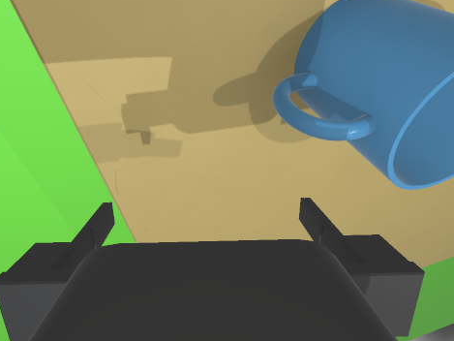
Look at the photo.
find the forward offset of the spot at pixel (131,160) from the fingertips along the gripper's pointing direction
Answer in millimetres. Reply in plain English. It's 83 mm.
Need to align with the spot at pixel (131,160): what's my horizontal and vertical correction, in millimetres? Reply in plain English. It needs 55 mm left and 4 mm up.
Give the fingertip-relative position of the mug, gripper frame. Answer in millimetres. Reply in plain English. Estimate: 88 mm right, 60 mm up and 15 mm forward.
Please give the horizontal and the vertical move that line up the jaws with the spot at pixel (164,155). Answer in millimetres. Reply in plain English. You'd go 31 mm left and 6 mm up.
